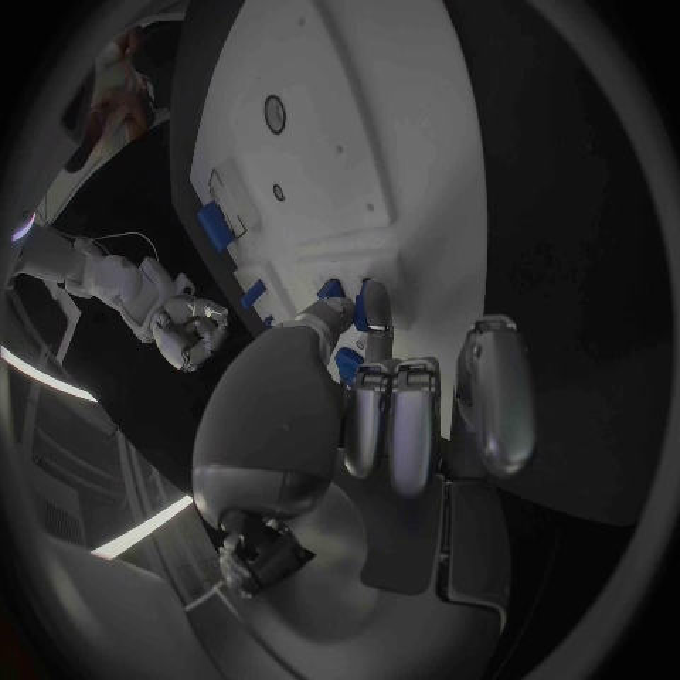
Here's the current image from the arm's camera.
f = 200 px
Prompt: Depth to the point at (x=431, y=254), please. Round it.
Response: 10 cm

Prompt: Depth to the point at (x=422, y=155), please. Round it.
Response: 7 cm

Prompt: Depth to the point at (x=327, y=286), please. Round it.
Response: 15 cm

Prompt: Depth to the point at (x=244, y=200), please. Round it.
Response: 16 cm

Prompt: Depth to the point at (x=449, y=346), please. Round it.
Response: 13 cm

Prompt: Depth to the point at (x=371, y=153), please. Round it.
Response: 8 cm

